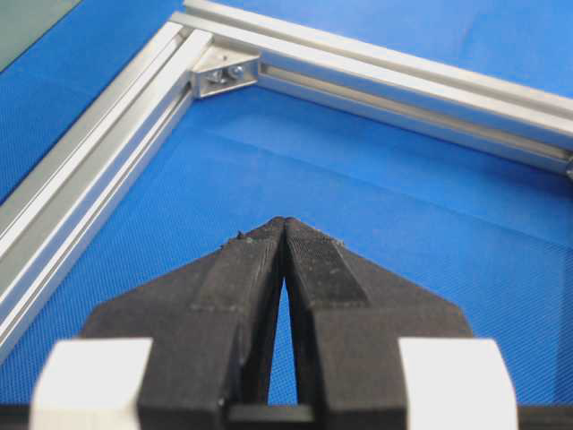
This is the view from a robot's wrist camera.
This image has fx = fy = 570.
Query: Tell which is farther away: the surface at x=384, y=133 or the surface at x=124, y=214.
Result: the surface at x=384, y=133
Query: Is it the surface at x=548, y=198 or the surface at x=40, y=354 that's closer to the camera?
Result: the surface at x=40, y=354
Query: Tell me the distance from the viewpoint to the surface at x=180, y=32.
Result: about 35.3 cm
Query: Could you estimate how far the surface at x=75, y=48 is from the camera?
Result: about 36.1 cm
Query: Could you estimate how far the surface at x=423, y=109 is from the camera?
Result: about 32.3 cm
